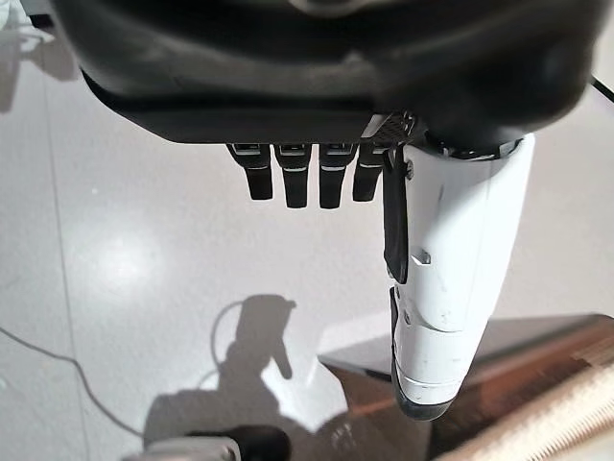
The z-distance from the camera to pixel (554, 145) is 100.7 cm.
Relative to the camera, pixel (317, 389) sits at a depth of 57.2 cm.
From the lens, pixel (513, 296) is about 73.4 cm away.
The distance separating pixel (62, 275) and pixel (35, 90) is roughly 47.8 cm.
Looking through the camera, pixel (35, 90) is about 73.5 cm away.
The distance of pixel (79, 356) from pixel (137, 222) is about 26.4 cm.
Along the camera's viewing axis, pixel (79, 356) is 52.9 cm out.
